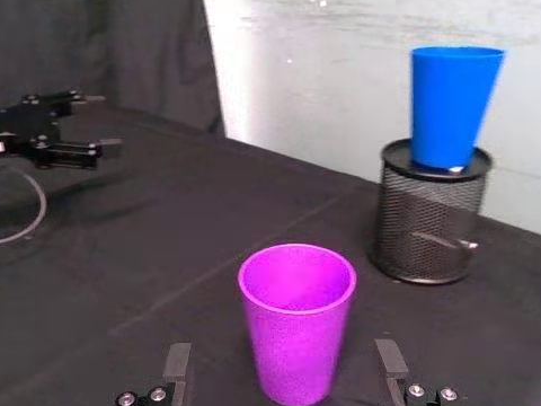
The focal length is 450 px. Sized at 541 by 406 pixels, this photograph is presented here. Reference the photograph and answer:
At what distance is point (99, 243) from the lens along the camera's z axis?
0.43 m

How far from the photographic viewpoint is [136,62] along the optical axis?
0.92 metres

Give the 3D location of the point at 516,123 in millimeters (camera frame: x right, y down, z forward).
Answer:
(363, -117, 671)

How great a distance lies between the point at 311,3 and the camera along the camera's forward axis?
2.815 feet

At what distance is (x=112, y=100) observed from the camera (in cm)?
91.4

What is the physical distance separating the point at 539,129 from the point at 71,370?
670mm

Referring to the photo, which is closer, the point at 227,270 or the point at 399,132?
the point at 227,270

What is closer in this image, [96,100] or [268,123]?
[96,100]

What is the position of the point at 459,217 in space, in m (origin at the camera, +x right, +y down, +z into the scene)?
(0.142, 0.011, 0.341)

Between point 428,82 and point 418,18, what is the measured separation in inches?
18.60

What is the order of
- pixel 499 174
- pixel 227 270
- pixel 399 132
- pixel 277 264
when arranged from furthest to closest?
pixel 399 132
pixel 499 174
pixel 227 270
pixel 277 264

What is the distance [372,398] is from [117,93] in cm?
83.3

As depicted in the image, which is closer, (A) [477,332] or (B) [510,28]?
(A) [477,332]

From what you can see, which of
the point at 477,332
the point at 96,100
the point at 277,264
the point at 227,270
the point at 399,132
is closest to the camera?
the point at 277,264

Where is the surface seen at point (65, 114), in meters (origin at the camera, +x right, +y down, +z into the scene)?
(-0.213, -0.092, 0.454)

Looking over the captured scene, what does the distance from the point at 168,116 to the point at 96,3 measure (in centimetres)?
26.0

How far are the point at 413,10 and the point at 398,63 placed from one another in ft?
0.28

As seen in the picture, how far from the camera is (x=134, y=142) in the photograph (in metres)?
0.70

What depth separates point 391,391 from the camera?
14.2cm

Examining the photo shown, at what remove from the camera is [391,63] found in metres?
0.78

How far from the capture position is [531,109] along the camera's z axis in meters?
0.65

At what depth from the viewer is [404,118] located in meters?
0.80

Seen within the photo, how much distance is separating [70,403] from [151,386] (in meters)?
0.05
